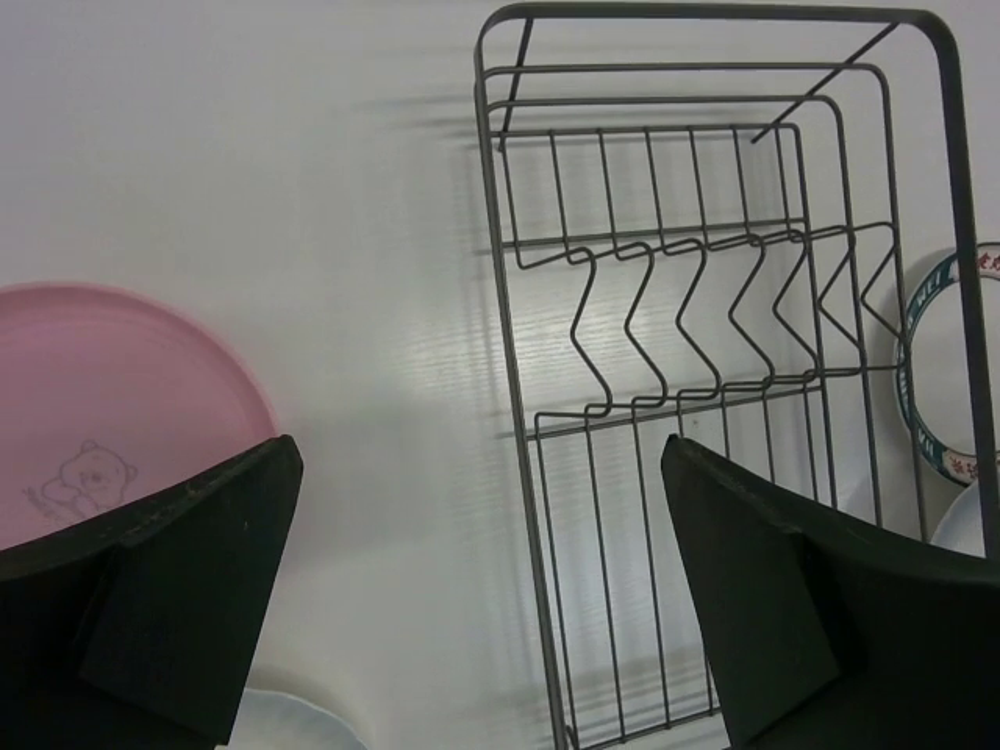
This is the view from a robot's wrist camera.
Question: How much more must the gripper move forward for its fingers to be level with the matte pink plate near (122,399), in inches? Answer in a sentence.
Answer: Counting only the direction the gripper points, the matte pink plate near (122,399) is ahead of the jaw tips by 4.4 in.

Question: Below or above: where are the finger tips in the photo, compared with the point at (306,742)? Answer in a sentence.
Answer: The finger tips appear above the point at (306,742) in the photo.

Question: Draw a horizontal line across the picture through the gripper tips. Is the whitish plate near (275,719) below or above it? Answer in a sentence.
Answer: The whitish plate near (275,719) appears below the gripper tips in the picture.

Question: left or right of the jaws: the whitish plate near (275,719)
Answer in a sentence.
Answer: To bring the tool in line with the whitish plate near (275,719), nudge it left.

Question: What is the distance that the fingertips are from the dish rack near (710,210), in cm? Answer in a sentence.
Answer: Distance from the claw tips to the dish rack near (710,210) is estimated at 30.7 cm.

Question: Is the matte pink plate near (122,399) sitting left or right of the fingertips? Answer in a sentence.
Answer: With respect to the fingers, the matte pink plate near (122,399) is located on the left.

